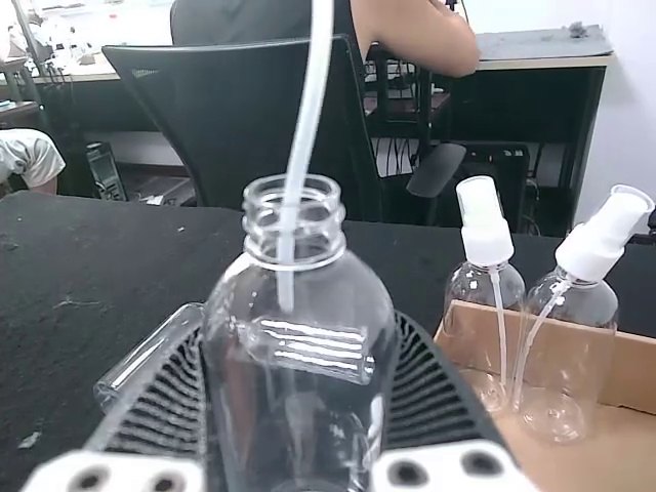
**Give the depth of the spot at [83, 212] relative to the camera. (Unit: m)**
0.569

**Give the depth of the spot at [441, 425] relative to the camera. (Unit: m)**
0.088

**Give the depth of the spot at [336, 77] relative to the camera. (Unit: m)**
0.654

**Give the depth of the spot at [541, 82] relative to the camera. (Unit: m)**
1.750

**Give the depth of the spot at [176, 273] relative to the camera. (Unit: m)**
0.424

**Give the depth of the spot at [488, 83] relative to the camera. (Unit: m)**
1.789

